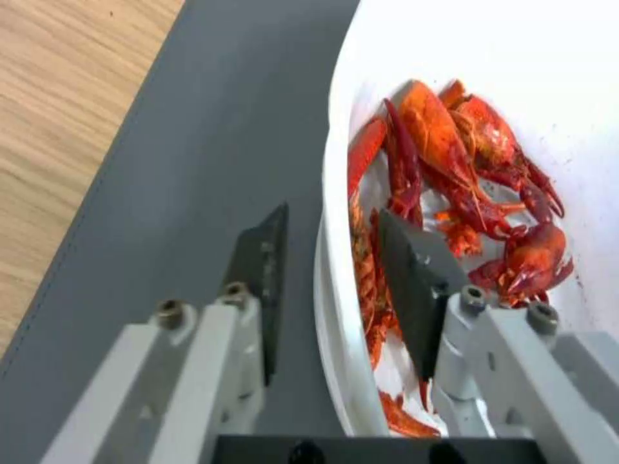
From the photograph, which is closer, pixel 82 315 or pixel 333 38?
pixel 82 315

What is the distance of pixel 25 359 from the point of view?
13.6cm

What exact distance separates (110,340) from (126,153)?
75mm

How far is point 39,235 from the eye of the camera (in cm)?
14.9

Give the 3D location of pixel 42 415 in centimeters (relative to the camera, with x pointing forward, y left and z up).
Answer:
(13.2, 11.5, -5.9)

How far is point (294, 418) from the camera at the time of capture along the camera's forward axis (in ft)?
0.52

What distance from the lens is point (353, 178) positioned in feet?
0.50

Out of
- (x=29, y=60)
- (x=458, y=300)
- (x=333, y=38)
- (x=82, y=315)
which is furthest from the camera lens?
(x=333, y=38)

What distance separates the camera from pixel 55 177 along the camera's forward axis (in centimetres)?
15.7

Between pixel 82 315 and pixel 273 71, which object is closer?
pixel 82 315

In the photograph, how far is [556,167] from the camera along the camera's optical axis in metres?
0.20

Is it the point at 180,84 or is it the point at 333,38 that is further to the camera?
the point at 333,38

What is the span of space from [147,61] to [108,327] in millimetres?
118

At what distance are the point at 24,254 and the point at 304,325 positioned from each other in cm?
13.8

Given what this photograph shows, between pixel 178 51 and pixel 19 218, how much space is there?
0.354ft

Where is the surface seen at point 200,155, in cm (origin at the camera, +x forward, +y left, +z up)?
(17.9, 6.2, 3.3)

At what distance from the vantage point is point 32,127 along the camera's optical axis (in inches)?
6.28

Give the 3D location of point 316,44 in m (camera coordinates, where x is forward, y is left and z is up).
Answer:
(0.221, -0.005, 0.100)

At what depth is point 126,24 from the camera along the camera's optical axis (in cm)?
18.8

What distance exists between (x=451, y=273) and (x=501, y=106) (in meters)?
0.15

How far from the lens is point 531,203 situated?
7.84 inches

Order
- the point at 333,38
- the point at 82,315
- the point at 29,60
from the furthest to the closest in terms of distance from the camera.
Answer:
the point at 333,38 → the point at 29,60 → the point at 82,315

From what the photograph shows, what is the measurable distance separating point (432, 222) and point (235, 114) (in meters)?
0.13
